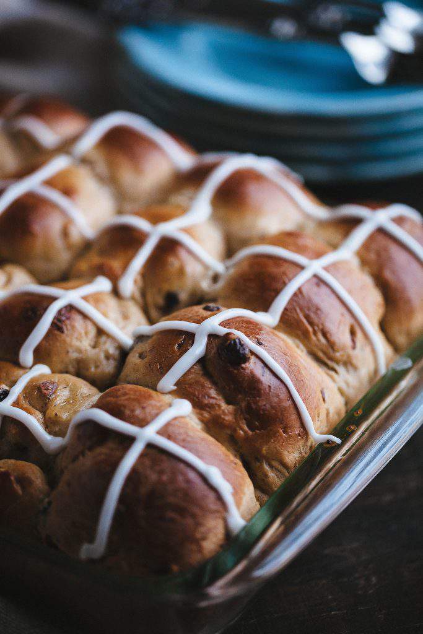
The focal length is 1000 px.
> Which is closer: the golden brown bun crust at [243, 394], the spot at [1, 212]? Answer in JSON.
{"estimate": "golden brown bun crust at [243, 394]"}
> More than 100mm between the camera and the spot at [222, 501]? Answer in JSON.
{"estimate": true}
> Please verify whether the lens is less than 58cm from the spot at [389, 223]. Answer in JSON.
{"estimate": true}
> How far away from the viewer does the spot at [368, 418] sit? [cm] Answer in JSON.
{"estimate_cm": 33.6}
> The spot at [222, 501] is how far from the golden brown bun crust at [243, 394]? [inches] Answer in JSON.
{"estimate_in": 1.5}
